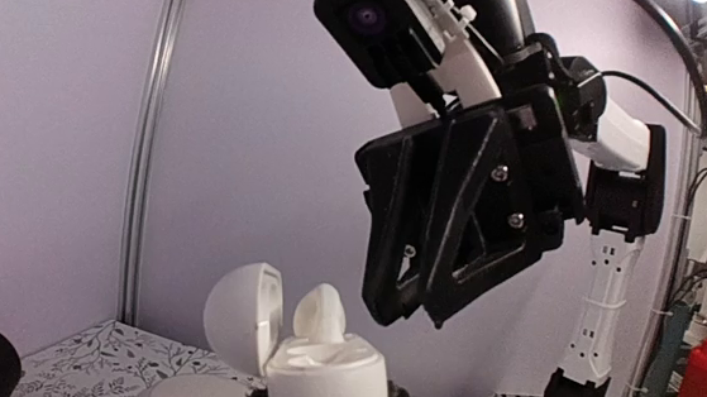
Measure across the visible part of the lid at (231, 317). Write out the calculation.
Actual size: about 1.6 cm
Opposite edges: (203, 315), (280, 321)
Size in the image = sqrt((280 - 203)^2 + (321 - 315)^2) = 77 px
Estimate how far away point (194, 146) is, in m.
0.776
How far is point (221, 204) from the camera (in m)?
0.767
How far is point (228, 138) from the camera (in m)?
0.764
